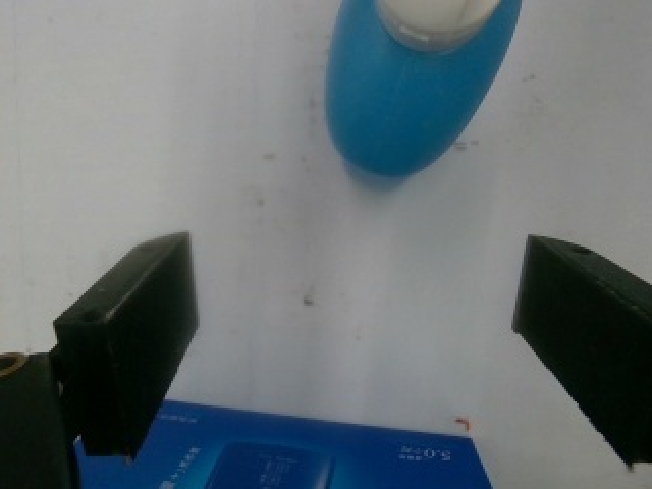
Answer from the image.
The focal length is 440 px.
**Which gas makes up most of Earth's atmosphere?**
Nitrogen makes up most of Earth's atmosphere.

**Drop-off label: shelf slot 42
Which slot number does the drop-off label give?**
The label gives slot 42.

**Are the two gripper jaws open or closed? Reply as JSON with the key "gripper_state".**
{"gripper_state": "open"}

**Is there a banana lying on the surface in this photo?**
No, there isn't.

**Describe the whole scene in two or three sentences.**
Two black gripper jaws reach in from the left and right over a whitish surface with small dark specks. A blue container with a white top is at the upper edge, partly cut off. A darker blue item with pale printing lies along the bottom edge.

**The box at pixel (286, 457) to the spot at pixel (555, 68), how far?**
29.0 cm

